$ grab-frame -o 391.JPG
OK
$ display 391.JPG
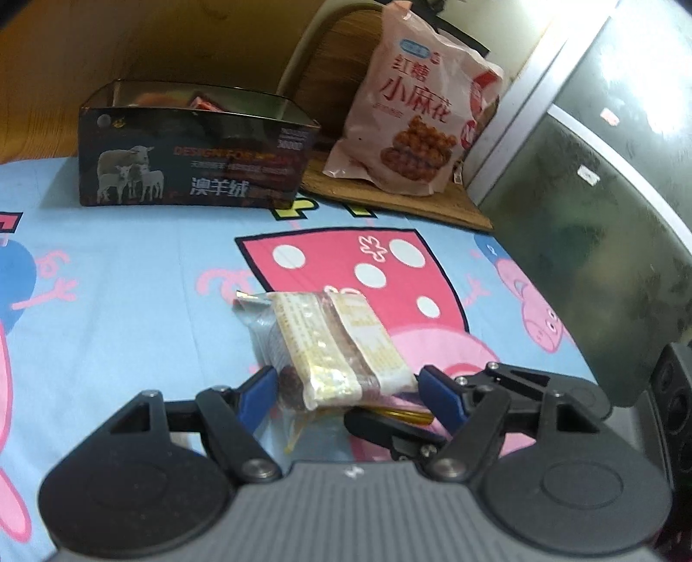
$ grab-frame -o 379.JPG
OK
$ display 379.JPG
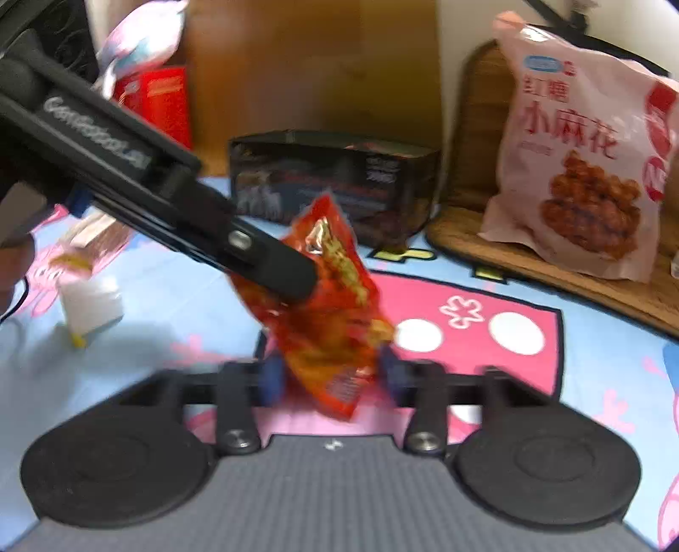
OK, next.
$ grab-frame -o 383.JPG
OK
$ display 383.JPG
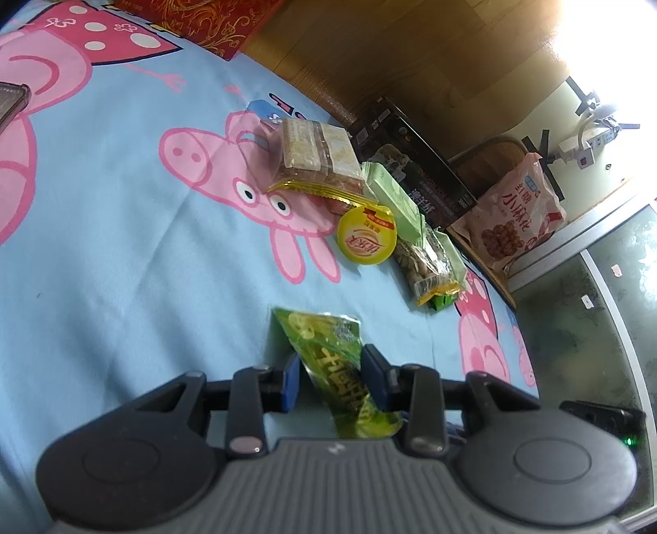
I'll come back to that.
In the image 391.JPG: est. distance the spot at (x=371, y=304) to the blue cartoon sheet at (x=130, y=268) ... 0.18 m
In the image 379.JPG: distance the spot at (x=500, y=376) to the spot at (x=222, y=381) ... 0.08 m
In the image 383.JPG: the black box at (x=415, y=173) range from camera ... 0.40 m
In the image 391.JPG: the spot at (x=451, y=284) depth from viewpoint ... 0.32 m
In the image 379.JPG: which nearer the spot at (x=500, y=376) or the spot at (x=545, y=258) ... The spot at (x=500, y=376)
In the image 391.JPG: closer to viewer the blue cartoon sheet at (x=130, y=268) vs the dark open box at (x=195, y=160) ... The blue cartoon sheet
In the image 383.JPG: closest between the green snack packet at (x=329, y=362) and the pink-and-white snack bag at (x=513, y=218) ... The green snack packet
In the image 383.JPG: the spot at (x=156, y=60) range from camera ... 0.19 m
